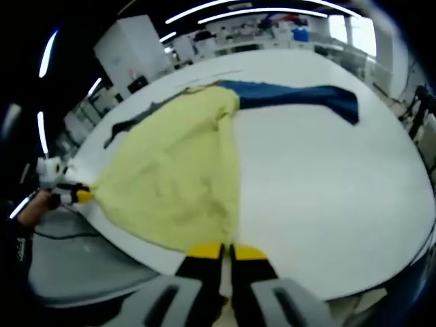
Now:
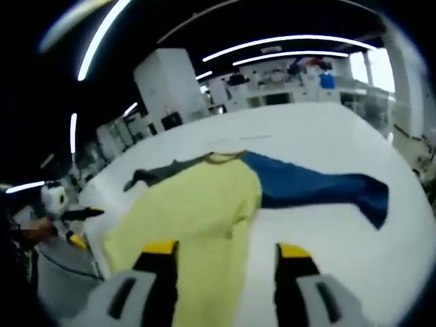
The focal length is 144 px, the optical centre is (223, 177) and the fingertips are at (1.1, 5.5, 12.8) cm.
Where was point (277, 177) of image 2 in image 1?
[252, 90]
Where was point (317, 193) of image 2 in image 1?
[290, 96]
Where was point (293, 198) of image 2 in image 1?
[268, 99]
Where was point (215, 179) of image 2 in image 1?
[194, 101]
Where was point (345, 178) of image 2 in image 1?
[315, 88]
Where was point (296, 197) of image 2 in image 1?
[271, 99]
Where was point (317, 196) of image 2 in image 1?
[290, 98]
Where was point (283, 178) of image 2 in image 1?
[258, 91]
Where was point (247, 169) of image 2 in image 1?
[223, 89]
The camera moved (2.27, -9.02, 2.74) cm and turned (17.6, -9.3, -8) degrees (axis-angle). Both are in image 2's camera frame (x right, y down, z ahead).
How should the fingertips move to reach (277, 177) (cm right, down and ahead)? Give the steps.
In image 1: (252, 90)
Lens distortion: too large to triangulate
Depth: about 26.7 cm
Right of the camera: about 10.6 cm
Down from the camera: about 0.0 cm
From the fingertips = (right, down, depth) - fingertips = (10.6, 0.0, 26.7) - (1.1, 5.5, 12.8) = (9.5, -5.5, 13.9) cm
Between the fingers? no
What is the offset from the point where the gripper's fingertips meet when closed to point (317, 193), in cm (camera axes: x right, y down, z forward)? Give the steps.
In image 1: (290, 96)
Lens distortion: too large to triangulate
Depth: about 19.4 cm
Right of the camera: about 15.0 cm
Down from the camera: about 2.5 cm
From the fingertips = (right, down, depth) - fingertips = (15.0, 2.5, 19.4) - (1.1, 5.5, 12.8) = (13.9, -3.0, 6.6) cm
Between the fingers? no
